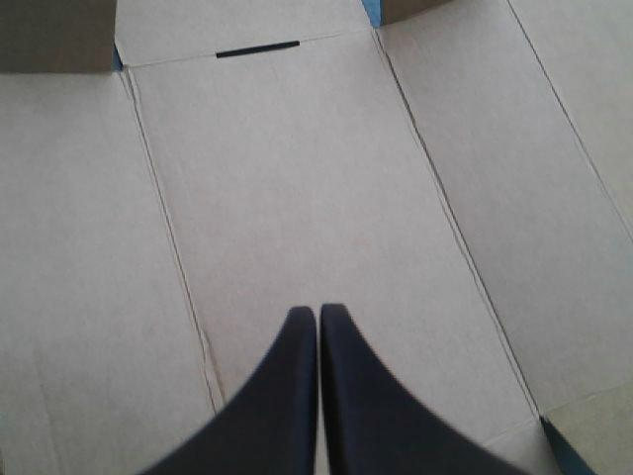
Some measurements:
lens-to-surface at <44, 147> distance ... 0.29 m
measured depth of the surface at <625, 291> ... 0.34 m
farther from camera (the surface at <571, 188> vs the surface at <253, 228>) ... the surface at <571, 188>
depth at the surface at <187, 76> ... 0.32 m
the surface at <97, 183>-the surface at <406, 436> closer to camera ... the surface at <406, 436>
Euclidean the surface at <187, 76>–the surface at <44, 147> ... 0.10 m
